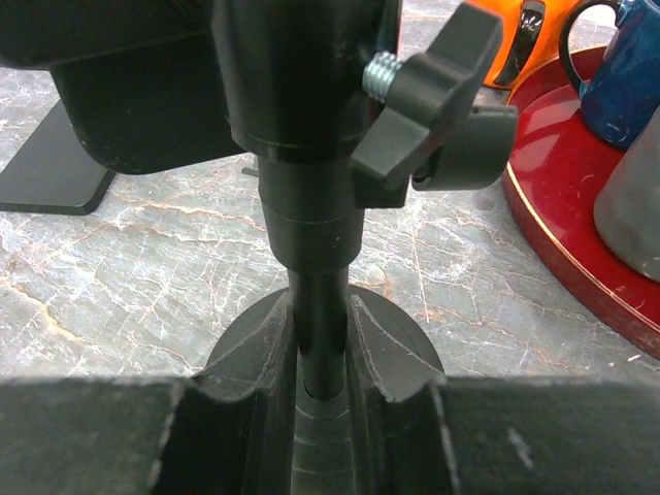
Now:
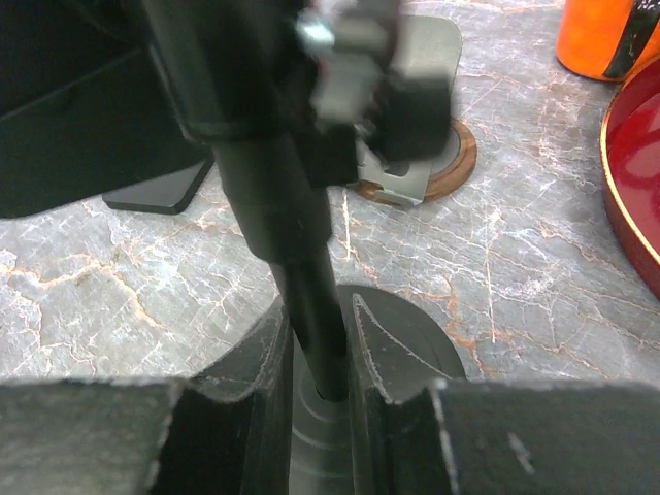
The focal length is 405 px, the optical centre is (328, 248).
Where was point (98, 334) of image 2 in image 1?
[1, 356]
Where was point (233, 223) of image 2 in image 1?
[155, 222]
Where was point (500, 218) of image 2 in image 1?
[422, 208]
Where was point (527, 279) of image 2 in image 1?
[450, 263]
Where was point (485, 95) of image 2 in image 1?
hidden
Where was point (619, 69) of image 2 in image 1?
[507, 78]
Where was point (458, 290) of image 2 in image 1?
[392, 277]
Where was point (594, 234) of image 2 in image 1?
[499, 220]
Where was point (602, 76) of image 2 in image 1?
[493, 83]
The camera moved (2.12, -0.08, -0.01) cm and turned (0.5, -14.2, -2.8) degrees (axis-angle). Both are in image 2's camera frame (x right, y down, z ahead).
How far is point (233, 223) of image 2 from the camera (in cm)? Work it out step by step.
In image 1: (155, 222)
Lens distortion: small
Without the rotation = (155, 222) rotated by (-0.5, 14.2, 2.8) degrees = (266, 222)
Parallax in x = 266 - 233 = 33 px
Pixels from centre = 266 - 328 = -62 px
Depth = (focal length * move right - pixels from centre * move ahead) / parallax = (405 * 2.12 - (-62) * (-0.01)) / 33 = (858.6 - 0.62) / 33 = 857.98 / 33 = 26.0 cm
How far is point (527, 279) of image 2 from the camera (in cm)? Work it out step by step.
In image 1: (450, 263)
Lens distortion: small
Without the rotation = (450, 263) rotated by (-0.5, 14.2, 2.8) degrees = (570, 278)
Parallax in x = 570 - 527 = 43 px
Pixels from centre = 570 - 328 = 242 px
Depth = (focal length * move right - pixels from centre * move ahead) / parallax = (405 * 2.12 - 242 * (-0.01)) / 43 = (858.6 - (-2.42)) / 43 = 861.02 / 43 = 20.0 cm
